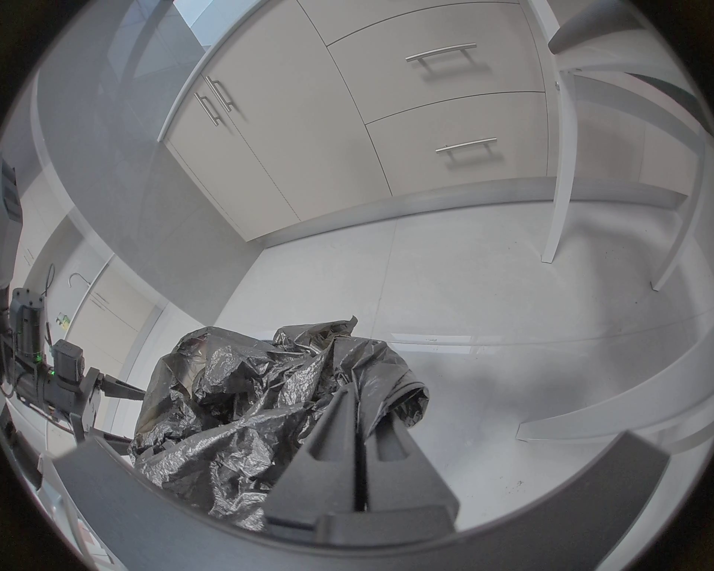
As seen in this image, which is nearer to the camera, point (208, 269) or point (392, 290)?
point (392, 290)

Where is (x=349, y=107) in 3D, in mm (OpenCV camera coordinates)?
(-17, -440, 372)

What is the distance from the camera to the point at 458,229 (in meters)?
0.510

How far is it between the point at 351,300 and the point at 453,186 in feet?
1.457

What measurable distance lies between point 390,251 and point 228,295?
2.585ft

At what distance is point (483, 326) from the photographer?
0.327 meters

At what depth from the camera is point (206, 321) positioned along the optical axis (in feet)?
2.399

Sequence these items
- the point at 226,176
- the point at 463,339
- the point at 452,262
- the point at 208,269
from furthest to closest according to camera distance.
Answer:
the point at 208,269 → the point at 226,176 → the point at 452,262 → the point at 463,339

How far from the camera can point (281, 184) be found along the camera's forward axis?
1.990 ft

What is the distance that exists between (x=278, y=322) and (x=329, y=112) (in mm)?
621

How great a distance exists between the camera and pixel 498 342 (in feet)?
0.971

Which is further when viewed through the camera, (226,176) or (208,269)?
(208,269)

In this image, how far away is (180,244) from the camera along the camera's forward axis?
629 mm

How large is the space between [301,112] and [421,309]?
0.594 meters

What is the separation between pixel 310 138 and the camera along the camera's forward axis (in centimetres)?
45.7

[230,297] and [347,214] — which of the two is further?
[230,297]

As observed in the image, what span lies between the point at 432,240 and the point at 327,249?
38.2 centimetres

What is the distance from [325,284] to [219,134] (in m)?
0.655

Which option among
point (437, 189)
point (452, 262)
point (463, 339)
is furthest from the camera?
point (437, 189)

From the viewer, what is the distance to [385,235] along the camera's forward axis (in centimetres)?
63.2

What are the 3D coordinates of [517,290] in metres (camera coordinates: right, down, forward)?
(0.340, 0.009, 0.333)

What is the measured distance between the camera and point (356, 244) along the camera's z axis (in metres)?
0.669

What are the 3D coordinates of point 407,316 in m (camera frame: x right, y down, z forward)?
(0.113, 0.067, 0.413)
